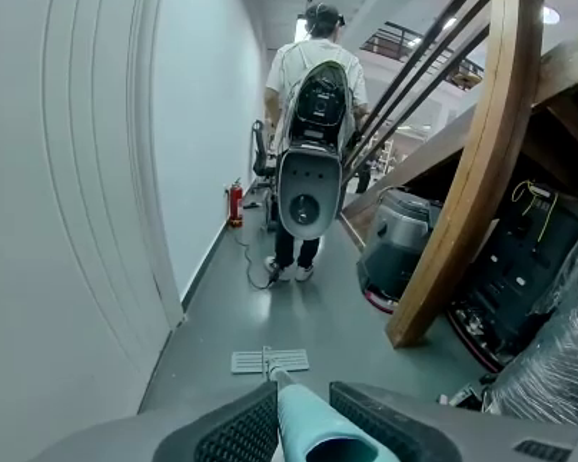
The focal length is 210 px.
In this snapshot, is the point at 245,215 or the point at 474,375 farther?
the point at 245,215

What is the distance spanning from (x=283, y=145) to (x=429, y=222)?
100.9 centimetres

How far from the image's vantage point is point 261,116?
3.969 metres

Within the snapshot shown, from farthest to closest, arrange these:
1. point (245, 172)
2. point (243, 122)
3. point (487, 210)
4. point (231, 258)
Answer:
point (245, 172) > point (243, 122) > point (231, 258) > point (487, 210)

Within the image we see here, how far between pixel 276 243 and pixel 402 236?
0.949 m

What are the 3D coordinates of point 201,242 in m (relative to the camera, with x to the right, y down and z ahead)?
(-0.722, 0.078, 1.730)

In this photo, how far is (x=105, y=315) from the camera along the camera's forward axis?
599mm

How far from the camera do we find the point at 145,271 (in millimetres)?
886

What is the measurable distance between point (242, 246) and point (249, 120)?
6.629ft

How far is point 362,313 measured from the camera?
1432 millimetres

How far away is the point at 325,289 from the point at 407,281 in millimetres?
636

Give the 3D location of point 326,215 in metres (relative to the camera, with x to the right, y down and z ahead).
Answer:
(0.257, -0.111, 1.480)

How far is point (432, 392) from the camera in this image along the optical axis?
33.17 inches

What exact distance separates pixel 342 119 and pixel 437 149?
686 mm

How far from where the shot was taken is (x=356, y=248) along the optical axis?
2.432m

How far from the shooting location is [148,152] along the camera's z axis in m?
0.822

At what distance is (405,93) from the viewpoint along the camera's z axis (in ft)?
5.352

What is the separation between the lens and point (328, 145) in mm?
1347

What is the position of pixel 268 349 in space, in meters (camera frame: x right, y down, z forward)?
(-0.127, 0.671, 1.104)

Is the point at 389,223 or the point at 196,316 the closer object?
the point at 196,316

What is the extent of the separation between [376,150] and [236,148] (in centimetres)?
161.6

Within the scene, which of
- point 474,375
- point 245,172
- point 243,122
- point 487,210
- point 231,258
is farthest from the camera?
point 245,172

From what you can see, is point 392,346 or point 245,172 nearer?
point 392,346
